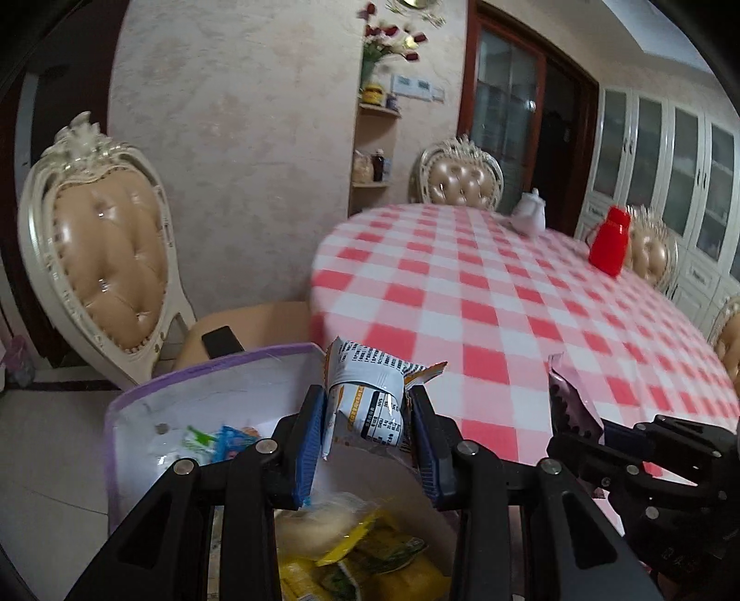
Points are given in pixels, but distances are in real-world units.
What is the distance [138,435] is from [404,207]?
3.041 feet

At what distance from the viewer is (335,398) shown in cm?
10.6

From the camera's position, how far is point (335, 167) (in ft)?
3.244

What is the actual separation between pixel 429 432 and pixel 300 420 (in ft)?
0.143

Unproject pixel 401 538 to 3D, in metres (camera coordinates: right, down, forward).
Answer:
(0.032, 0.185, 0.187)

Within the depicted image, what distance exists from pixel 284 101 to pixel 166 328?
85.5cm

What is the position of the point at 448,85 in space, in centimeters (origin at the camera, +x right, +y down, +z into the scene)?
(47.8, -131.1, 114.7)

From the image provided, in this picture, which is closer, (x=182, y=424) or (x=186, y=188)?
(x=182, y=424)

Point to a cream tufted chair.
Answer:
(101, 250)

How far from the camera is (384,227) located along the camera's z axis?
678 millimetres

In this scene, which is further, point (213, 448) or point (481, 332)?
point (481, 332)

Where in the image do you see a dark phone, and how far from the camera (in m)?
[222, 340], 0.614 m

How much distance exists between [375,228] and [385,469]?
557 millimetres

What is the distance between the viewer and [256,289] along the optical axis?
118.5cm

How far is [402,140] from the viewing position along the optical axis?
1301mm

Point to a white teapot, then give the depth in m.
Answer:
(529,213), 0.761 m

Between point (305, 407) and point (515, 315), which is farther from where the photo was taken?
point (515, 315)

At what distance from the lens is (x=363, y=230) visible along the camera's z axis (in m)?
0.640

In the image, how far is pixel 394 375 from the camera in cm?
11.6

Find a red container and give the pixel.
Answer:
(610, 241)

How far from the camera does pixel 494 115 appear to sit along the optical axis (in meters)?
1.431
